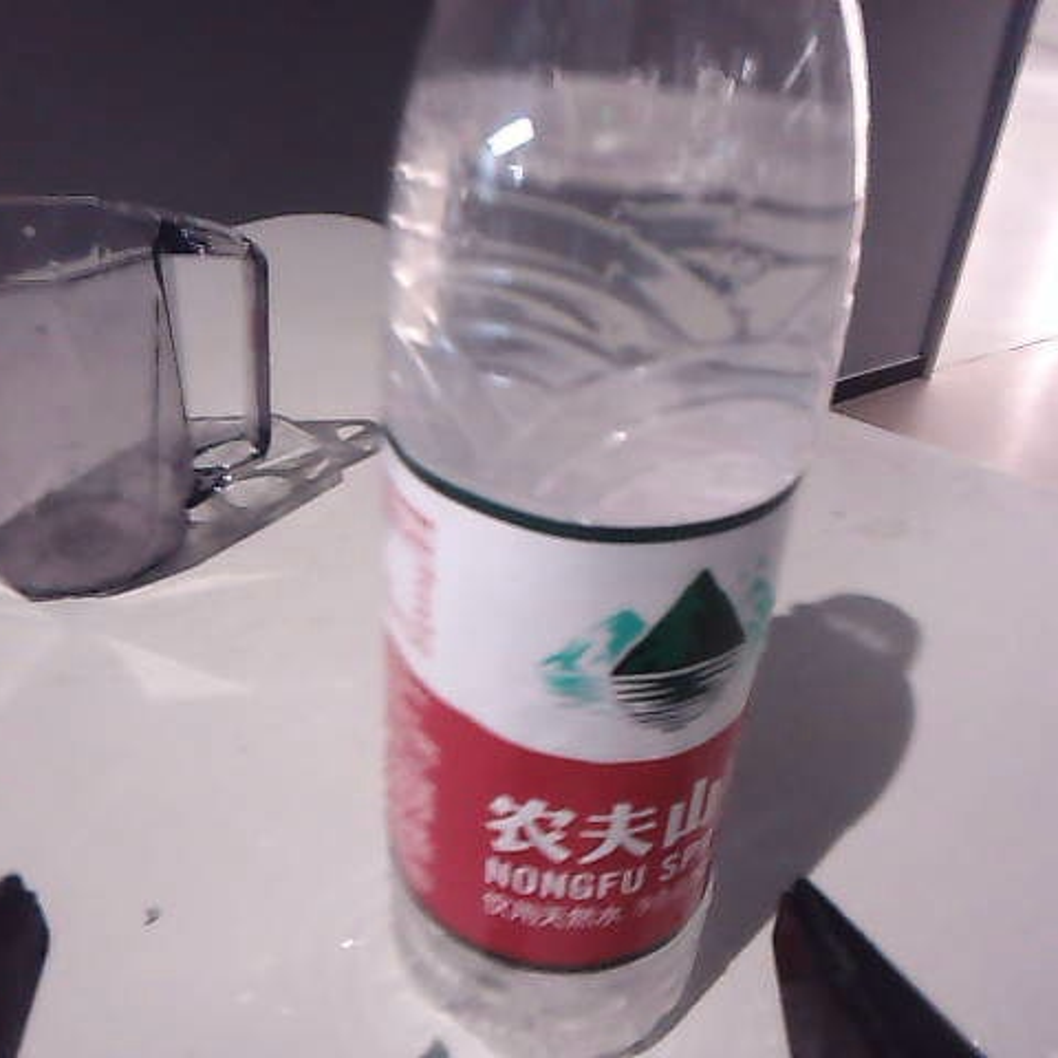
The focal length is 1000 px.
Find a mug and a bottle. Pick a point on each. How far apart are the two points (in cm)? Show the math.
Mug: at (54, 395), depth ≈ 27.5 cm
Bottle: at (605, 552), depth ≈ 12.8 cm
Difference in the image plane ≈ 14.2 cm
Depth difference = 27.5 − 12.8 = 14.7 cm
Straight-line distance = √(difference in the image plane² + depth difference²) = √(14.2² + 14.7²) = 20.4 cm
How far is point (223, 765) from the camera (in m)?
0.263
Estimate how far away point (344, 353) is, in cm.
49.1
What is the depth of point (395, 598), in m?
0.155
